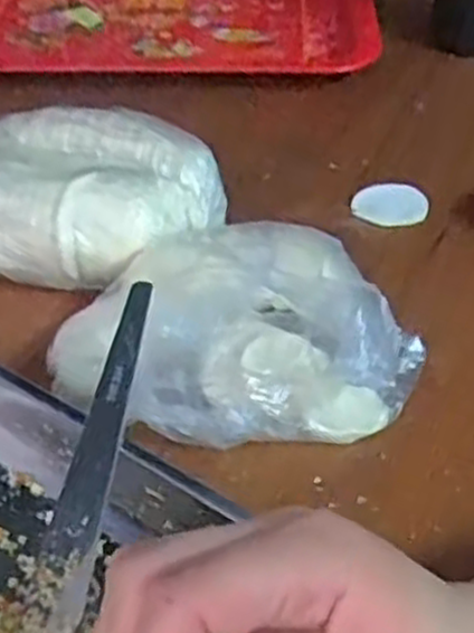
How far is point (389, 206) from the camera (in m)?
0.548
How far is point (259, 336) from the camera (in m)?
0.396
